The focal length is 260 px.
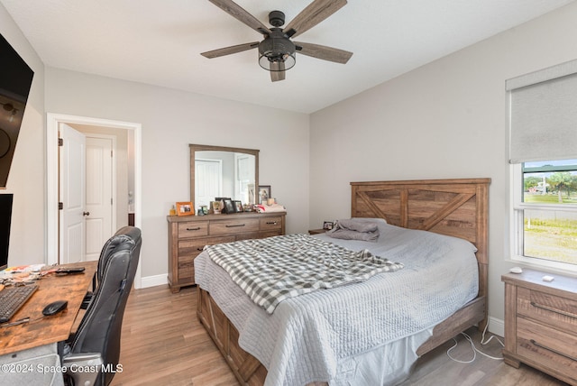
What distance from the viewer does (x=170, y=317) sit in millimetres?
2658

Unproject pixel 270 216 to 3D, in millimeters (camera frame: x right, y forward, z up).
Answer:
(-278, 3941, -359)

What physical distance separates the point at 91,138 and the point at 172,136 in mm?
1948

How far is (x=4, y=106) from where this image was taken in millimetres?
1720

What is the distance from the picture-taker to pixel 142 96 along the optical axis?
11.2 feet

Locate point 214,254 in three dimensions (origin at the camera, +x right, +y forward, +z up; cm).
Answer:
(-65, 230, -54)

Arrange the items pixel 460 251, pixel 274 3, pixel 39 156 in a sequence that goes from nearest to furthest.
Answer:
pixel 274 3 → pixel 460 251 → pixel 39 156

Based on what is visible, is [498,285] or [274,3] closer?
[274,3]

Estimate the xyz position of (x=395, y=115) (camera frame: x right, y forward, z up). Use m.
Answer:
(1.32, 3.23, 0.95)

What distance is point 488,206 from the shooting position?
2383 millimetres

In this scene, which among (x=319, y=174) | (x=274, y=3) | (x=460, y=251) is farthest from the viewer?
(x=319, y=174)

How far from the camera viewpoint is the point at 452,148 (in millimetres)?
2684

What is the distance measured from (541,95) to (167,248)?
430 centimetres

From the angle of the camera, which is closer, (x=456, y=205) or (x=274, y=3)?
(x=274, y=3)

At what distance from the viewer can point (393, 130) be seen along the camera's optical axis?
3260 mm

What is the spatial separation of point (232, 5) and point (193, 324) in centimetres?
264

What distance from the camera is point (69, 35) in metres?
2.35

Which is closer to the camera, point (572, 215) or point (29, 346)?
point (29, 346)

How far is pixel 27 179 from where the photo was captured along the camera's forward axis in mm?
2479

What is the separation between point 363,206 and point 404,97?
1.43m

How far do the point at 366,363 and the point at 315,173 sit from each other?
11.2 feet

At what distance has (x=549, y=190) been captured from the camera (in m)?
2.15

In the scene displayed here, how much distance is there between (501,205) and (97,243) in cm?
572
